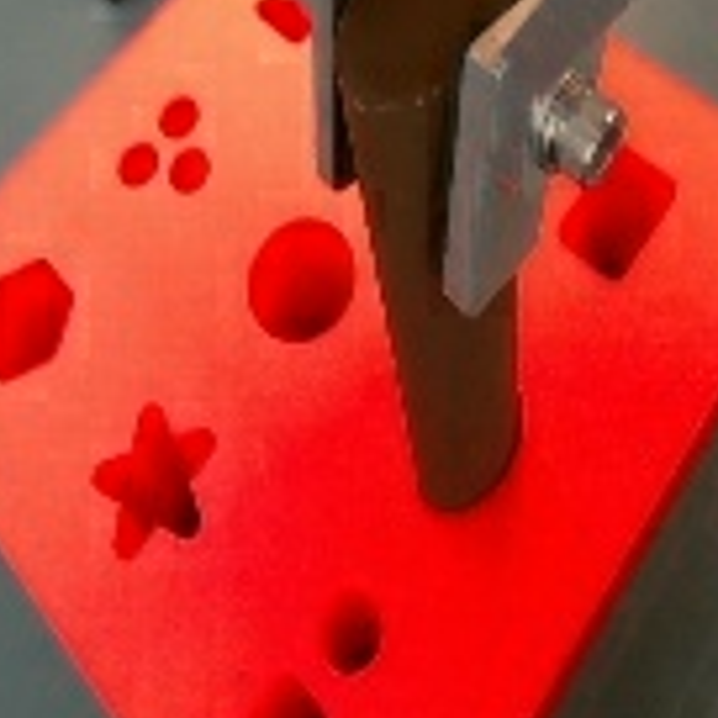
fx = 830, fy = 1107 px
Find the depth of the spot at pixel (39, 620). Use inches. 11.3
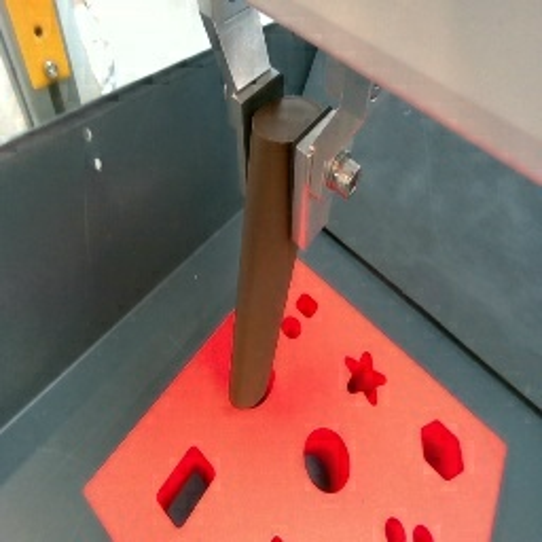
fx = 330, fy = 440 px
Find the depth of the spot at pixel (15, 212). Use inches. 9.2
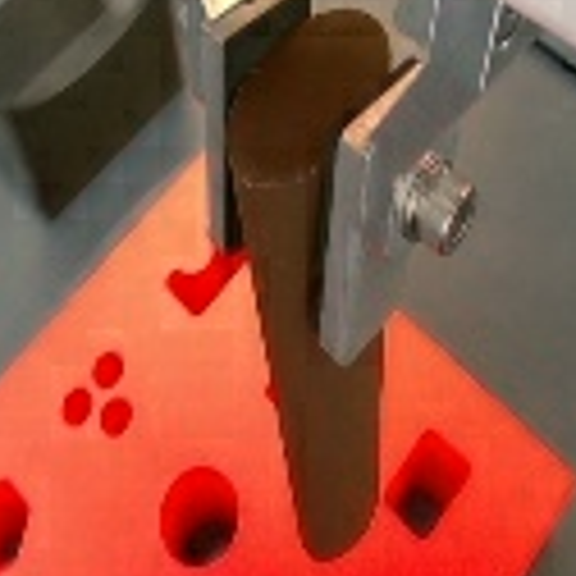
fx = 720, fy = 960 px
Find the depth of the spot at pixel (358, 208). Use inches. 4.6
